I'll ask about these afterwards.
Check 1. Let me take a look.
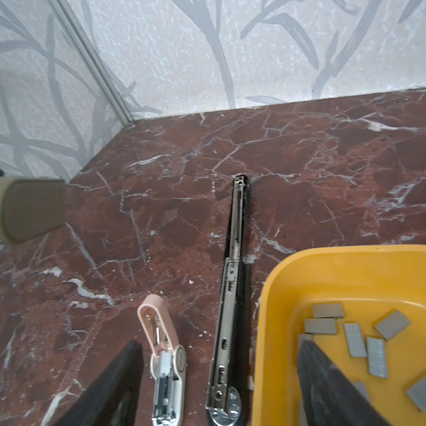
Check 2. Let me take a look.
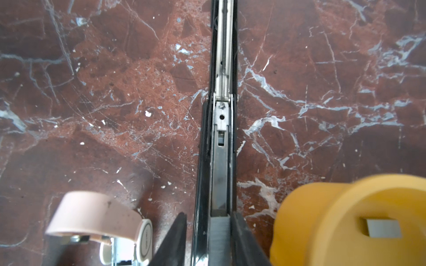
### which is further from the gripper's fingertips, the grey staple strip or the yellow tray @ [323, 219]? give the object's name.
yellow tray

